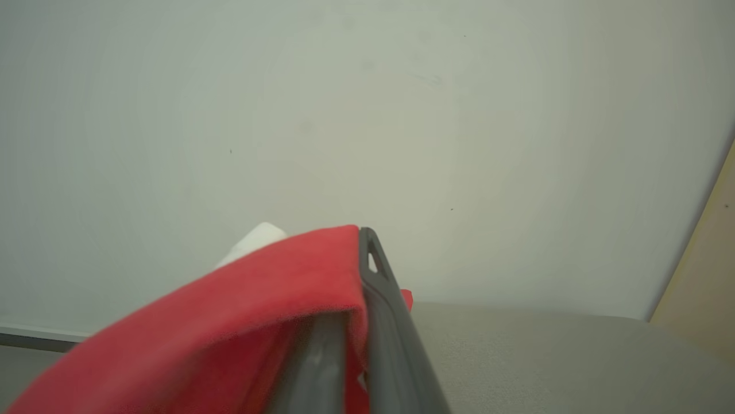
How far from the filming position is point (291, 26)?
56.0 centimetres

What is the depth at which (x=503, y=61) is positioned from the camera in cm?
60.4

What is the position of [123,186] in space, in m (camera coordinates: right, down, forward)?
(-0.551, -0.097, 0.611)

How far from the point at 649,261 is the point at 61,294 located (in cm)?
165.5

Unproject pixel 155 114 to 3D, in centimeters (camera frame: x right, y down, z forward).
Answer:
(-45.5, -24.6, 58.1)

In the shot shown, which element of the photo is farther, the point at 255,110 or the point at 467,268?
the point at 467,268

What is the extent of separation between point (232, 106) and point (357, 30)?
0.31 meters

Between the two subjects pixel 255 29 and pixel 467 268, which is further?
pixel 467 268

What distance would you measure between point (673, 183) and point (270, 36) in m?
1.13

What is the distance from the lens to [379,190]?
686 mm

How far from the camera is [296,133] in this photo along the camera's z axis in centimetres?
62.6

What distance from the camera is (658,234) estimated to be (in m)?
0.81

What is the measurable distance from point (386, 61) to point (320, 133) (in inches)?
8.26

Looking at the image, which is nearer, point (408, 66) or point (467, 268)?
point (408, 66)

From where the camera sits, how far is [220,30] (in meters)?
0.55

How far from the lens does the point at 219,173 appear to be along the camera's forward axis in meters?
0.63

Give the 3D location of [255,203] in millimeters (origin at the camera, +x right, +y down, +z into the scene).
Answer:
(-267, -63, 659)

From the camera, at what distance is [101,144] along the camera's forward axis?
0.58m

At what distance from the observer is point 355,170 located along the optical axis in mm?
665

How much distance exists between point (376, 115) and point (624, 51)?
586 mm

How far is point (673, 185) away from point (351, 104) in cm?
94.2
